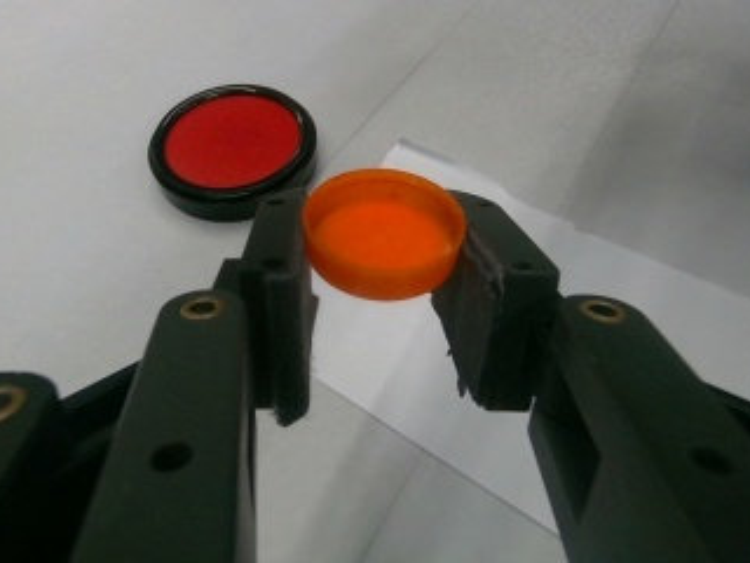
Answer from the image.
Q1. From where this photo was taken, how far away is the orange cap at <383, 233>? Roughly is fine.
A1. 8 cm.

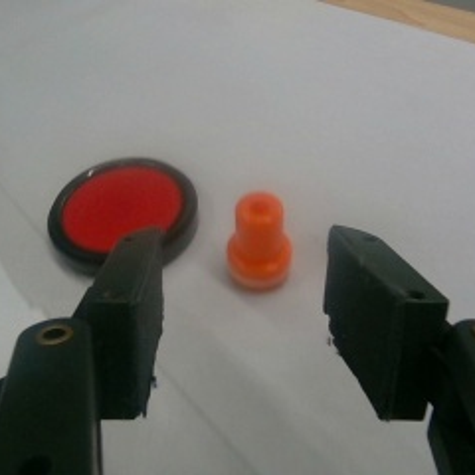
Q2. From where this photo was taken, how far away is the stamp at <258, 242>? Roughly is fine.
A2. 17 cm.

